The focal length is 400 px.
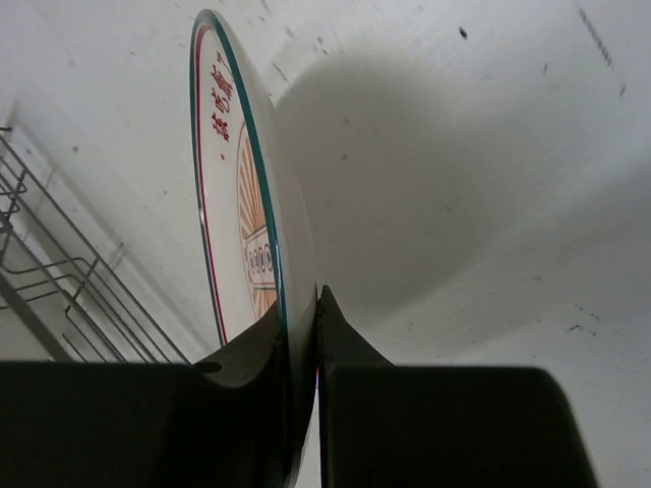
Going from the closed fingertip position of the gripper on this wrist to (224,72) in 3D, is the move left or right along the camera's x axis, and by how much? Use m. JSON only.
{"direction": "left", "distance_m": 0.038}

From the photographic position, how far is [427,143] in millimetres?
235

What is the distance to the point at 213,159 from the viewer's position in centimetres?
21.5

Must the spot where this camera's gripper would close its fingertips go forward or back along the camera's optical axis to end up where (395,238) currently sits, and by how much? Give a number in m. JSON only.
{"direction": "forward", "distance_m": 0.113}

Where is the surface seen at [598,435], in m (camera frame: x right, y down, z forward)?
(0.174, 0.118, 0.250)

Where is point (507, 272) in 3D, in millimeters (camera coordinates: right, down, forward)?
(110, 14, 240)

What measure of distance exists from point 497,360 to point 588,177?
126 millimetres

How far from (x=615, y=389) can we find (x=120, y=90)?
40.9cm

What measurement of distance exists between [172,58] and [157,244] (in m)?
0.158

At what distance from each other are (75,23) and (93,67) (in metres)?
0.034

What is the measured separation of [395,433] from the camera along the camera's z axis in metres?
0.031

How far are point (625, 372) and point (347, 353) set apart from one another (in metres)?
0.231

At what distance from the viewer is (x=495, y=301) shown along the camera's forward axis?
249mm

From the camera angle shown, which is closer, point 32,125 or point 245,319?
point 245,319

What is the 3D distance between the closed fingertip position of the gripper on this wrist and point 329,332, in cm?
5.3

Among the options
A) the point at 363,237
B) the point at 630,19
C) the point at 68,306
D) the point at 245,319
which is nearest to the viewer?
the point at 630,19

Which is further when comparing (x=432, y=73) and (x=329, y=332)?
(x=432, y=73)

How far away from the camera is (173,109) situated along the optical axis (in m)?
0.303

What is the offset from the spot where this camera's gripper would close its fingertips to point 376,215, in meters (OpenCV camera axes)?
(0.040, -0.040, 0.113)

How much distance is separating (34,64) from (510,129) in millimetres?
395

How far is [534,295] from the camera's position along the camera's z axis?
238 millimetres

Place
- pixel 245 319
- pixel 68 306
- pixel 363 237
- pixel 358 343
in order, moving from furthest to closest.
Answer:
pixel 68 306, pixel 363 237, pixel 245 319, pixel 358 343

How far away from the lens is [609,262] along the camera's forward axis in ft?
0.708

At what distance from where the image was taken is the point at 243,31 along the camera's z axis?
25.9cm

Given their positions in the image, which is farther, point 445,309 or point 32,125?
point 32,125

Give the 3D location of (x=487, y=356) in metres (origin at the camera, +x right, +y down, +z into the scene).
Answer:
(0.108, 0.071, 0.263)

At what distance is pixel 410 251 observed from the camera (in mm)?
261
